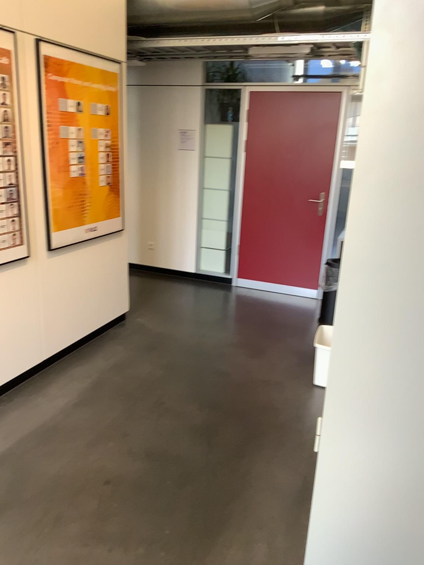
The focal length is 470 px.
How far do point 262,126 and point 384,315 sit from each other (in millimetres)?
4269

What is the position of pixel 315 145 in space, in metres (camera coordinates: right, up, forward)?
(1.06, 1.33, 4.77)

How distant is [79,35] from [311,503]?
3.15 metres

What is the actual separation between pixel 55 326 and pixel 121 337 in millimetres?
636

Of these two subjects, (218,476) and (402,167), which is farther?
(218,476)

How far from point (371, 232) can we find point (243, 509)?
5.46 ft

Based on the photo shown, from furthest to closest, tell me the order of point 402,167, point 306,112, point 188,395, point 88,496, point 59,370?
point 306,112 > point 59,370 > point 188,395 > point 88,496 > point 402,167

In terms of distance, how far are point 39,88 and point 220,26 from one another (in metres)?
2.17

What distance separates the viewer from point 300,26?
403 centimetres

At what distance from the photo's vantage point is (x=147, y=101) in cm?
493

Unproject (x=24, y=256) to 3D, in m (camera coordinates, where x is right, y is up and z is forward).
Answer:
(-1.18, 0.13, 2.96)

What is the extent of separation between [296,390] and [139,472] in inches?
50.7

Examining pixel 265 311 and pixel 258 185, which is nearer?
pixel 265 311

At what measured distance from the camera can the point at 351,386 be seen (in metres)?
1.02

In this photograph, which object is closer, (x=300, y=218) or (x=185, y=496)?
(x=185, y=496)

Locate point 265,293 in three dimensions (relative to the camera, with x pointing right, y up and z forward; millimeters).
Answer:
(570, -183, 4973)

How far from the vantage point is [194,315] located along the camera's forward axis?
4387 mm

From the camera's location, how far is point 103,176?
3.61m

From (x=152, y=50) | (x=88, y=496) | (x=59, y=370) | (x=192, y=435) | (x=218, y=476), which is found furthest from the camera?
(x=152, y=50)

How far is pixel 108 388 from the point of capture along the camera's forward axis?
3.10 meters

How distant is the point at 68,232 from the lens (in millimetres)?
3316

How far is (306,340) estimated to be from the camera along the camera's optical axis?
13.2ft

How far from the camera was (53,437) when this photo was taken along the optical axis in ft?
8.44
